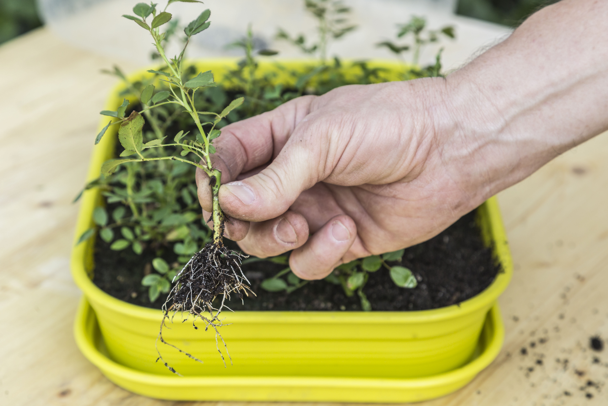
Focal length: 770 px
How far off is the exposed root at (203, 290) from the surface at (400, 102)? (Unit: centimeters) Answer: 15.8 cm
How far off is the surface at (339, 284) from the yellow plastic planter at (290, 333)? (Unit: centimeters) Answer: 6.0 cm
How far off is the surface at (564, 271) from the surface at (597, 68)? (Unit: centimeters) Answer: 17.4 cm
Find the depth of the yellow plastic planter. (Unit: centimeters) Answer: 45.3 cm
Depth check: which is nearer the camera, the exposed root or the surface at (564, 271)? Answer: The exposed root
